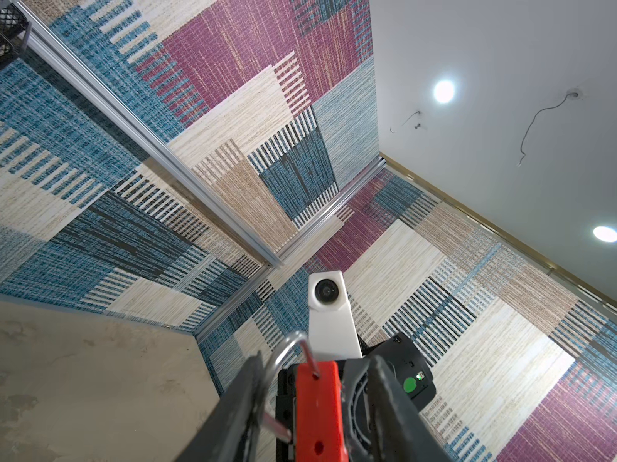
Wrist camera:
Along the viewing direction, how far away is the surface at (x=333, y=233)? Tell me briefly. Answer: The surface at (x=333, y=233) has a depth from the camera of 97.9 cm.
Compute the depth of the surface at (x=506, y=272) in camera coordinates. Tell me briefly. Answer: The surface at (x=506, y=272) is at a depth of 73.6 cm.
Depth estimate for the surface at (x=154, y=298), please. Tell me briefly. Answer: The surface at (x=154, y=298) appears at a camera distance of 76.6 cm.
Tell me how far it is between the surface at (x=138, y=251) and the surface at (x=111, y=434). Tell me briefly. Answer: The distance from the surface at (x=138, y=251) to the surface at (x=111, y=434) is 34.3 cm.
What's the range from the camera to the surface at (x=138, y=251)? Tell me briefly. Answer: The depth of the surface at (x=138, y=251) is 64.9 cm.
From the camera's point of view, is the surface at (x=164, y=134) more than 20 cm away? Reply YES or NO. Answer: YES
